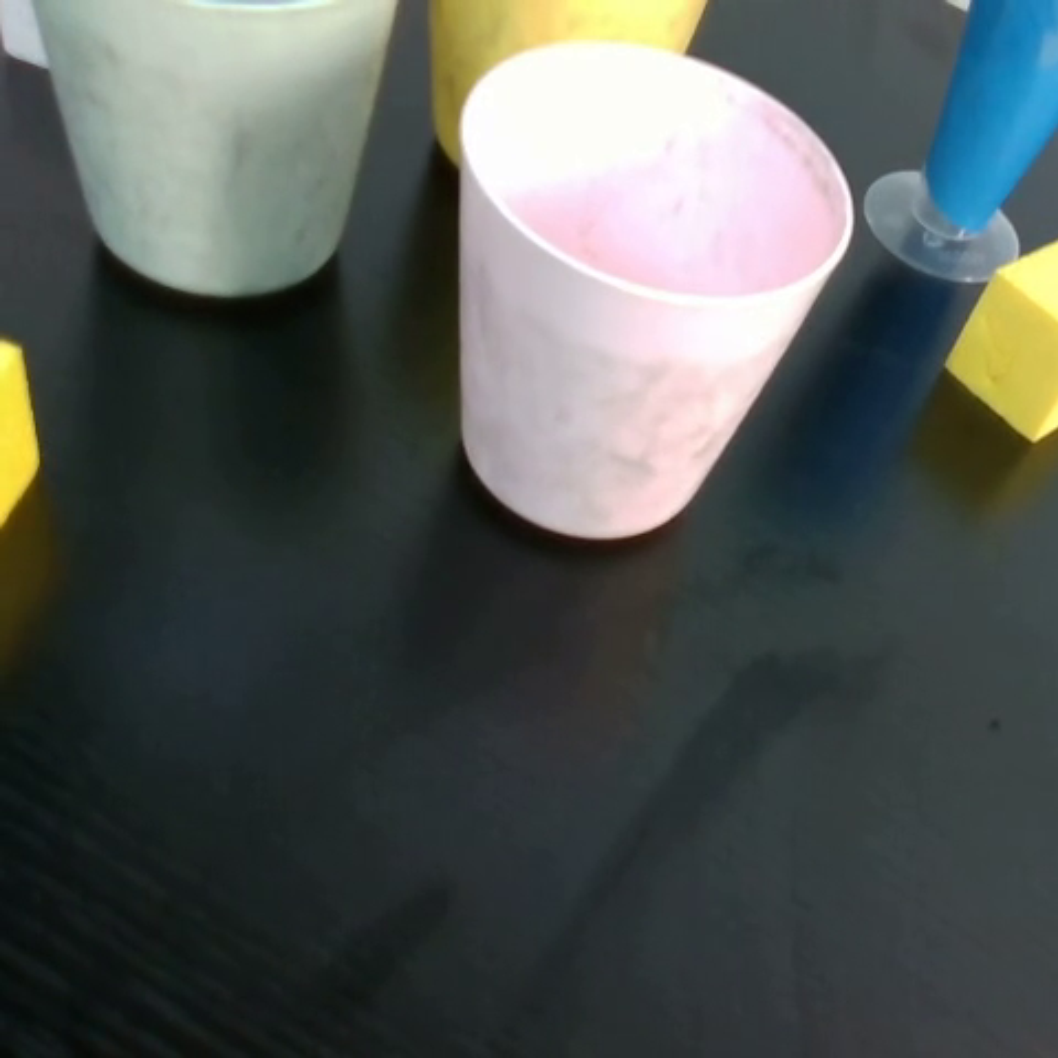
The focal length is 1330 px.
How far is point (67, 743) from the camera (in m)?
0.249
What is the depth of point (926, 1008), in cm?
25.9
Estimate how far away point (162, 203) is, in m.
0.302
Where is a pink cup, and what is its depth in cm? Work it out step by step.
Position in the image: (657, 214)
Edge pixels: (656, 51), (656, 525)
Size in pixels = 525 - 51 = 474 px
Actual size ≈ 10.4 cm
Distance from the camera = focal length * actual size / size in pixels = 1330 * 10.4 / 474 = 29.2 cm
